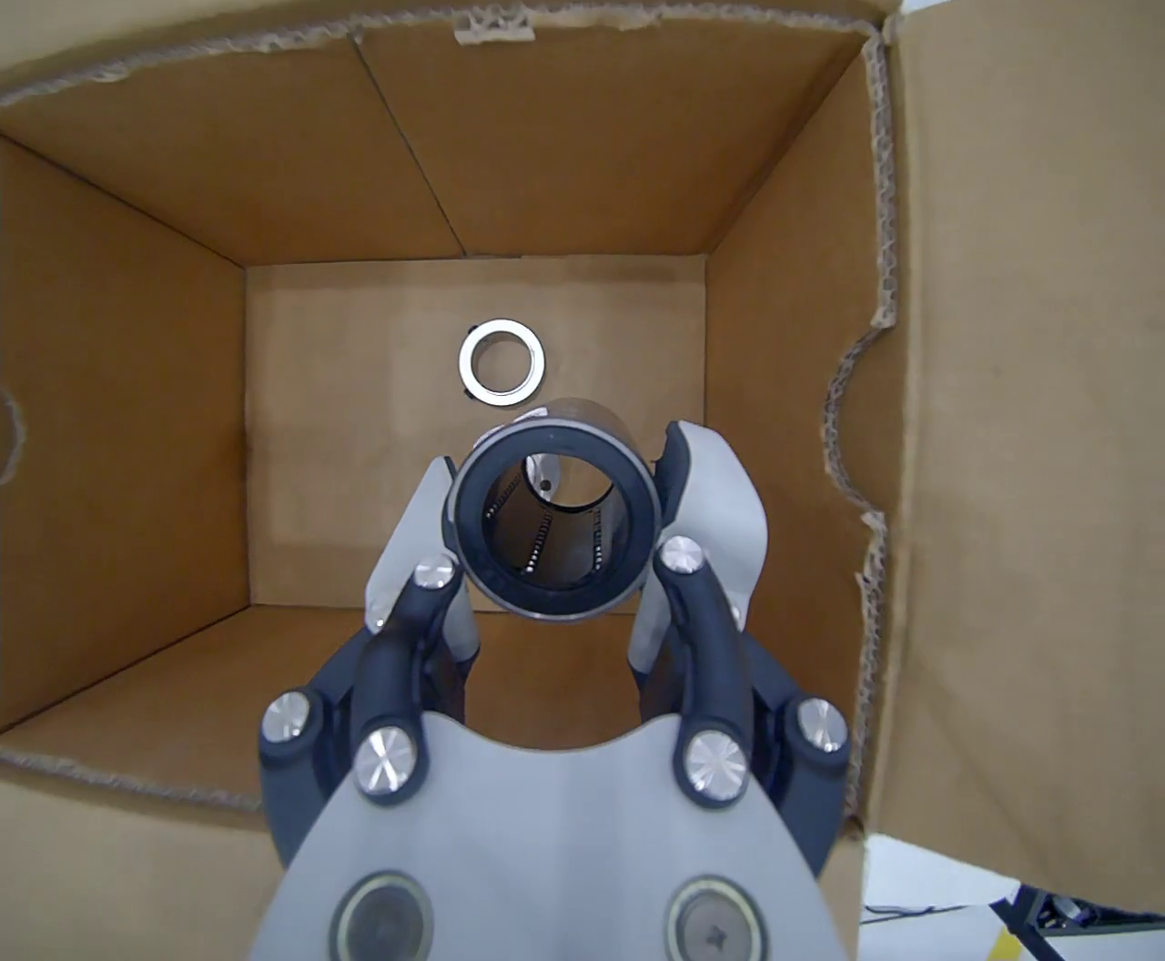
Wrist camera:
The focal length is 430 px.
Q1. Estimate how far the round metal flange at (499, 399) lies from the box at (859, 241) in the physical scene. Answer in millimetres.
A1. approximately 187 millimeters

Q2. I want the one farther from the camera, the round metal flange at (499, 399) or the box.
A2. the round metal flange

Q3. Would a 28 millimeters slot accommodate the round metal flange at (499, 399) widthwise?
A3. no

